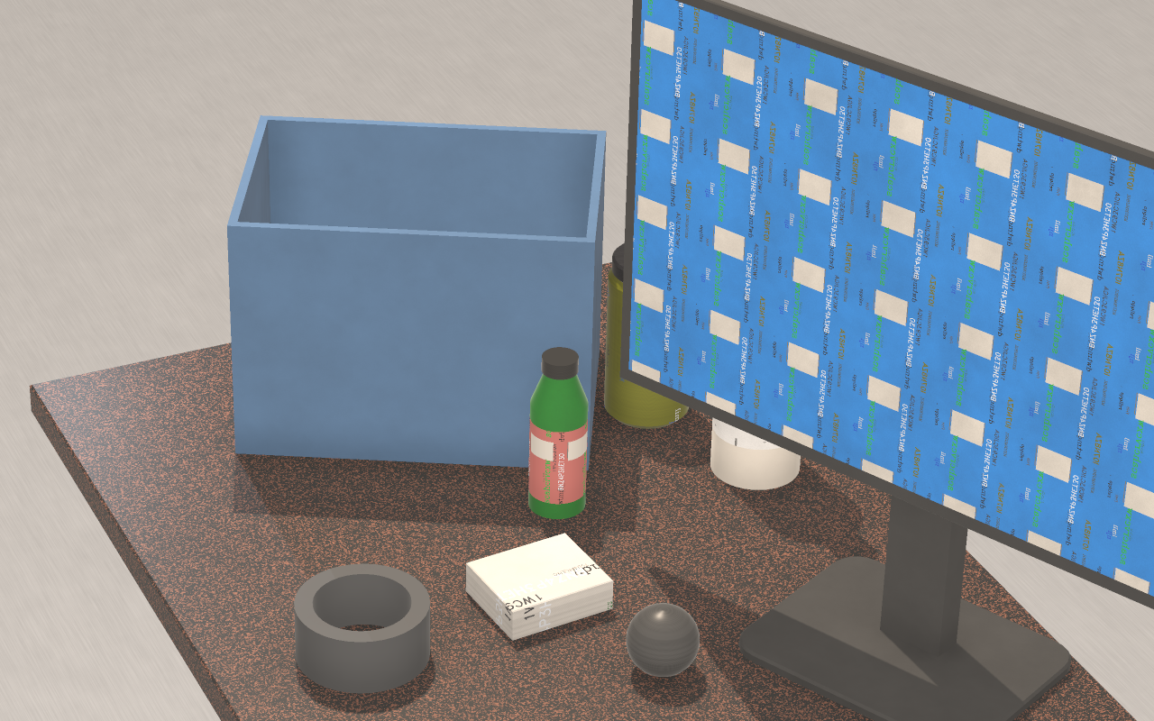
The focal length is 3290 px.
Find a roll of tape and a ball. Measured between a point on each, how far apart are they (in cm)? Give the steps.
Roll of tape: at (361, 650), depth ≈ 248.4 cm
Ball: at (663, 640), depth ≈ 249.7 cm
Offset in the image plane ≈ 22.8 cm
Depth offset = 249.7 - 248.4 = 1.3 cm
Total distance = √(offset in the image plane² + depth offset²) = √(22.8² + 1.3²) = 22.8 cm
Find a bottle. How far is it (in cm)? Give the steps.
Position in the image: (558, 438)
Opposite edges: (529, 432), (587, 433)
Span in the image = √((587 - 529)² + (433 - 432)²) = 58 px
Real span ≈ 4.7 cm
Distance from the camera = focal length · real span / span in the image = 3290 · 4.7 / 58 = 266.6 cm
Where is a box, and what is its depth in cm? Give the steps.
Position in the image: (539, 586)
Opposite edges: (480, 604), (599, 567)
Span in the image = √((599 - 480)² + (604 - 567)²) = 125 px
Real span ≈ 9.9 cm
Distance from the camera = focal length · real span / span in the image = 3290 · 9.9 / 125 = 260.6 cm
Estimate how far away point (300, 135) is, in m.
2.85
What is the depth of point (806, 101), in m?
2.40
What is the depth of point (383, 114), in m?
5.02
